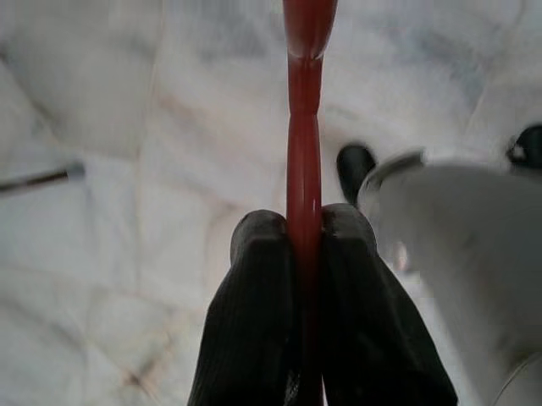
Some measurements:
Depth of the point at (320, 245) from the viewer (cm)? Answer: 7.8 cm.
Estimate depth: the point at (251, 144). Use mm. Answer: 615 mm.
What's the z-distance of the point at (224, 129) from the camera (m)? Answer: 0.613 m.
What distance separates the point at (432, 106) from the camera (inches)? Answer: 22.8 in.
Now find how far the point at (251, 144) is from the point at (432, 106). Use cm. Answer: 31.2 cm.
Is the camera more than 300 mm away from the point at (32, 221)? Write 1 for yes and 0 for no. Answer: 1
